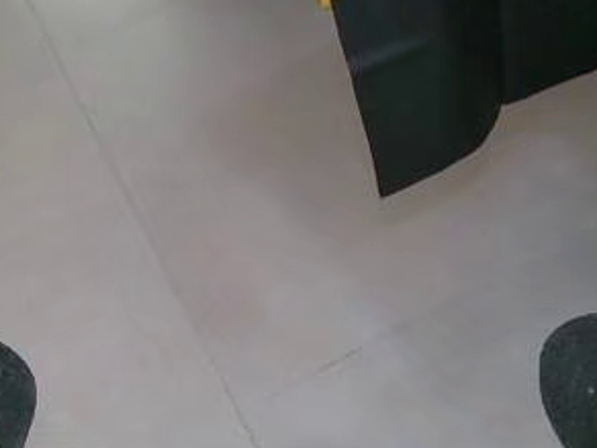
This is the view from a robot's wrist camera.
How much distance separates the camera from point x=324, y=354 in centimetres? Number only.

102.0

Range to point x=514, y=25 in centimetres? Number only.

94.4

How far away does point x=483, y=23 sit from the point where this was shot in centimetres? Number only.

90.4

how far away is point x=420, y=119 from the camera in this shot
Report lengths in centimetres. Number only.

93.6

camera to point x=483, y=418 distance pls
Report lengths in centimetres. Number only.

90.8

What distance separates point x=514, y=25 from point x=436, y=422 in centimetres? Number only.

44.4

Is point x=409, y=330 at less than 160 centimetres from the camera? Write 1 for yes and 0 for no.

1

